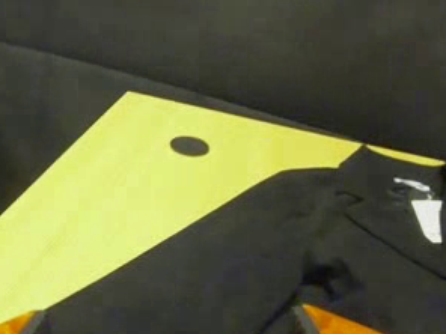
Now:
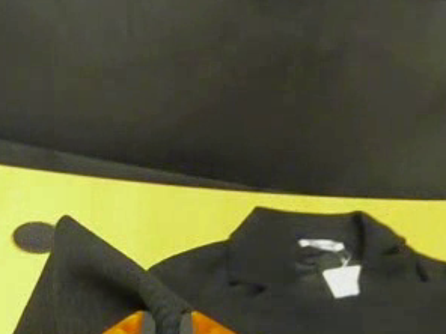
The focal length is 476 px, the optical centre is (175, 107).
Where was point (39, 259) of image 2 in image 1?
[192, 161]
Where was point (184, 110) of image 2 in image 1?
[312, 71]
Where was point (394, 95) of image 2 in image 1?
out of view
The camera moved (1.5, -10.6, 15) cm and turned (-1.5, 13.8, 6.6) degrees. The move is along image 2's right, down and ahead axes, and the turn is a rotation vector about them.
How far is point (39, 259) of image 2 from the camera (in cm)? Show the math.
In image 1: (192, 161)
Lens distortion: too large to triangulate
Depth: about 41.1 cm
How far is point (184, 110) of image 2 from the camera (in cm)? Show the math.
In image 1: (312, 71)
Lens distortion: too large to triangulate
Depth: about 62.7 cm
